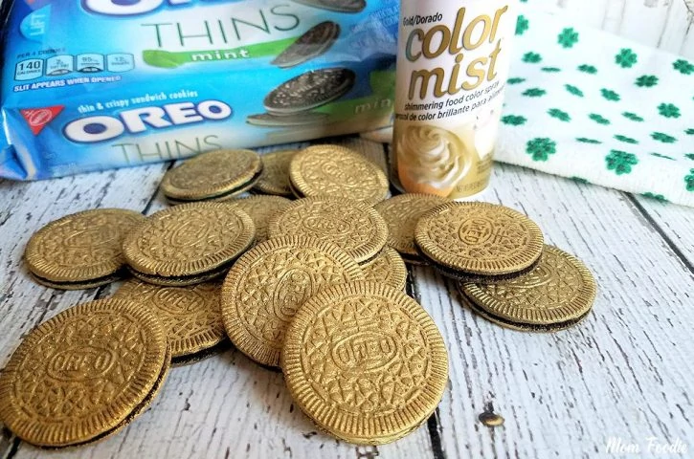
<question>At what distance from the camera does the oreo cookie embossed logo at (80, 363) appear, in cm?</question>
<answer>I'd say 22 centimeters.</answer>
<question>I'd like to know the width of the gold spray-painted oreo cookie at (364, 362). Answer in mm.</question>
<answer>Roughly 45 millimeters.</answer>
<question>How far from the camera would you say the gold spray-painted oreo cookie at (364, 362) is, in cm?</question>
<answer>22 centimeters or so.</answer>
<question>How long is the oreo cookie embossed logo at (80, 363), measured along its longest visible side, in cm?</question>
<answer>2 centimeters.</answer>
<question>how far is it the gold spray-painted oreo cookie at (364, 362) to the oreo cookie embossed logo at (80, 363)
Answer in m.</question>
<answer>I get 0.08 meters.</answer>
